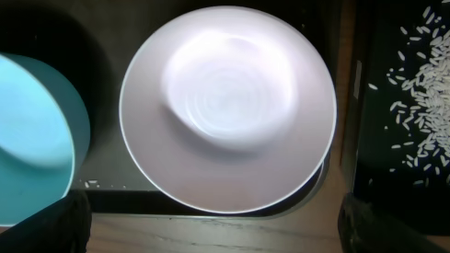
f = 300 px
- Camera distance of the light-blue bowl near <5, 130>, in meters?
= 0.229
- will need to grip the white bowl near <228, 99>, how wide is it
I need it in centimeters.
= 11.7
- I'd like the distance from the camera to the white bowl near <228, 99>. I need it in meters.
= 0.208
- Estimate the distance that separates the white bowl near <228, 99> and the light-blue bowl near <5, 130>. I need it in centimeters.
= 17.4
